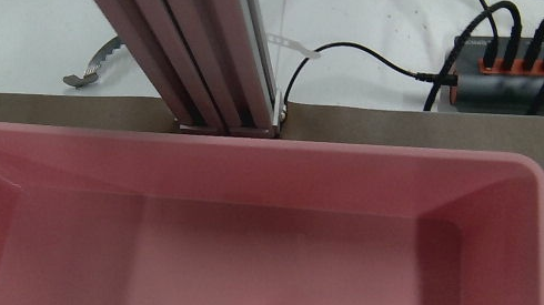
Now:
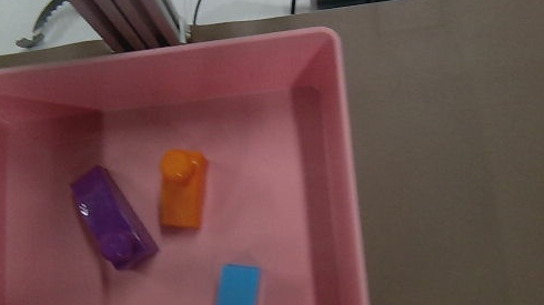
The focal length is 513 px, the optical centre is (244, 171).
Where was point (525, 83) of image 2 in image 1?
out of view
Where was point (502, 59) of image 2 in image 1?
out of view
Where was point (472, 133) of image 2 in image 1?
out of view
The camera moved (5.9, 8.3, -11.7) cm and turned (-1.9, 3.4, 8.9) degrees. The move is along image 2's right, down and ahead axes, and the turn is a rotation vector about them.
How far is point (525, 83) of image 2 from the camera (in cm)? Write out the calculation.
In image 1: out of view, so can't triangulate
Estimated depth ≈ 44.7 cm
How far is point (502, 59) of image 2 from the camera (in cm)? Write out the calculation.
In image 1: out of view, so can't triangulate
Estimated depth ≈ 45.2 cm
